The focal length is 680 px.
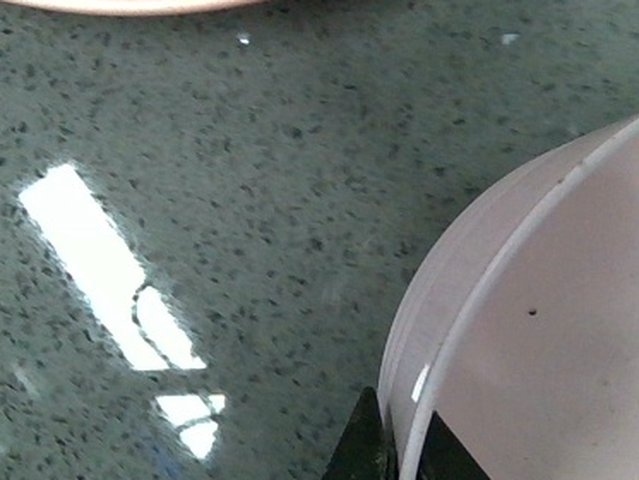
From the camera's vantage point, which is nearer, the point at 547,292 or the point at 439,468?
the point at 439,468

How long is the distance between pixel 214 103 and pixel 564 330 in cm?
9.5

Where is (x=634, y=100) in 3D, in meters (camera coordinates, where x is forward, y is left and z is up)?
(0.173, -0.080, 0.035)

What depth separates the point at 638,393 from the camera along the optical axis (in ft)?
0.481

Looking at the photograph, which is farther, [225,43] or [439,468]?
[225,43]

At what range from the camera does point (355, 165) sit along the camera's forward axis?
16.7cm

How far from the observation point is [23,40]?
0.163m

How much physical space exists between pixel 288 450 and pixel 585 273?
79 millimetres

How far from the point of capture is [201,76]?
0.541ft

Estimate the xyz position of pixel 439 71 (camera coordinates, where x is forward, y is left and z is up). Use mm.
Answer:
(170, -30, 42)

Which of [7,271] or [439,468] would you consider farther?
[7,271]

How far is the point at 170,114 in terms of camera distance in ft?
0.539

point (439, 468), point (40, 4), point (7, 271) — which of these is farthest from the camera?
point (7, 271)

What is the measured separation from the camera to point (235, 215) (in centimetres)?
16.4

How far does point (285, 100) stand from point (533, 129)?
2.45 inches

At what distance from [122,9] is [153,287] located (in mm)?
63

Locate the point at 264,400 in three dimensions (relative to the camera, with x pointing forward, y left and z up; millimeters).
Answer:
(163, 13, -38)

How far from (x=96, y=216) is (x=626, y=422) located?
5.05 inches

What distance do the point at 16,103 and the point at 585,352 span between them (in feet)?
0.466

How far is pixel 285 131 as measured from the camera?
0.166 metres

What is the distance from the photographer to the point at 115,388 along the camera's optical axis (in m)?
0.160

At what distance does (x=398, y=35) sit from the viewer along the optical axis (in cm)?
16.9

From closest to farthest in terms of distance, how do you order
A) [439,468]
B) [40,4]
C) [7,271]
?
[439,468] → [40,4] → [7,271]
